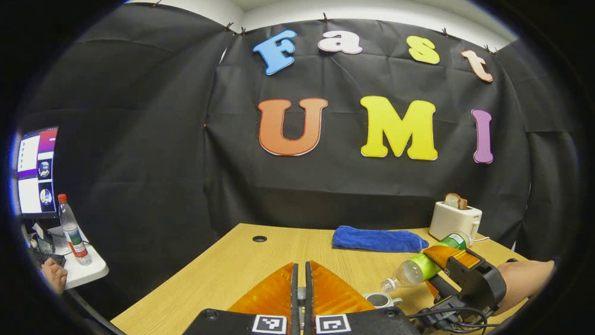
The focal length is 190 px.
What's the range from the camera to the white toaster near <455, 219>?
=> roughly 463 millimeters
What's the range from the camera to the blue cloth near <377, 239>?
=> roughly 548 millimeters
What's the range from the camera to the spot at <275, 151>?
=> roughly 788 millimeters
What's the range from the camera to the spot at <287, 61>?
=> roughly 850 millimeters
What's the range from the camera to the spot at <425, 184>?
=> roughly 648 millimeters
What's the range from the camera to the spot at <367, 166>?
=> roughly 702 millimeters
